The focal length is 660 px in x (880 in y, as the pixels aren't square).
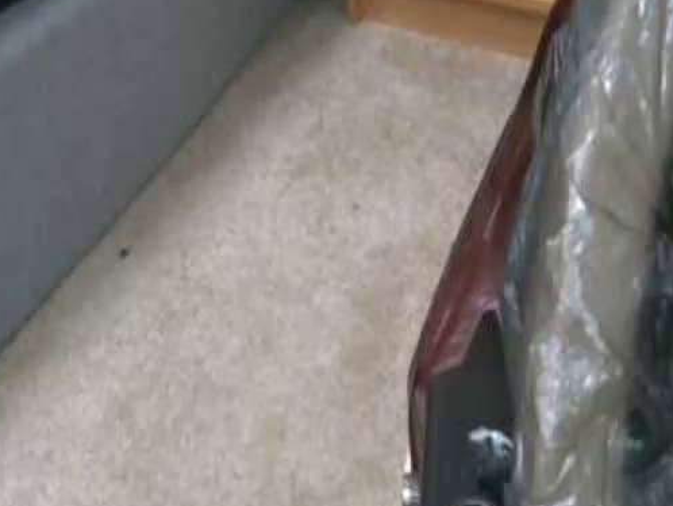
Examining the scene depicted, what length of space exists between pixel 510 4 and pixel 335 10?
26.8cm

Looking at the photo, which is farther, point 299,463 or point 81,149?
point 81,149

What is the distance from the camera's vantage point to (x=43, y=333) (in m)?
0.66

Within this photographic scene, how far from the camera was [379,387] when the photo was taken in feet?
1.86

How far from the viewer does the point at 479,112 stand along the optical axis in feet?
2.64

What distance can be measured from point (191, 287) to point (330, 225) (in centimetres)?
14.6

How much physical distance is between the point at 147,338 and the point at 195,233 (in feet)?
0.38

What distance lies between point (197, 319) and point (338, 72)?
357 millimetres

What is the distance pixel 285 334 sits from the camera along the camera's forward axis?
621mm

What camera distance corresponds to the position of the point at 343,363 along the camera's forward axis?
59.0cm

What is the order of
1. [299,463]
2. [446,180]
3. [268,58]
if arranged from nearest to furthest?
[299,463] < [446,180] < [268,58]

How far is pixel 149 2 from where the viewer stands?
0.72 meters

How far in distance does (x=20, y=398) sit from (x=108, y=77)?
240 millimetres

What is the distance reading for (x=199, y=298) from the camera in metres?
0.67

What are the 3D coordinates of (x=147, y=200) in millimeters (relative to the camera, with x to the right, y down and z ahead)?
(-199, -39, 770)

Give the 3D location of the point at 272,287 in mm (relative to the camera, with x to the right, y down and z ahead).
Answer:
(-58, 27, 663)

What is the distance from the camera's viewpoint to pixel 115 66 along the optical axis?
2.299 ft

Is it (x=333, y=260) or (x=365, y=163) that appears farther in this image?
(x=365, y=163)

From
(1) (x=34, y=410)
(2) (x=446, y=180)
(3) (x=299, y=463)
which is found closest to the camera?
(3) (x=299, y=463)

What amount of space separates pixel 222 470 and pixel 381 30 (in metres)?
0.57

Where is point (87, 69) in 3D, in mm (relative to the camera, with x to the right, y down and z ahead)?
(-224, -123, 670)

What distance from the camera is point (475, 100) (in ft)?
2.70

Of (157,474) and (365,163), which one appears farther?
(365,163)
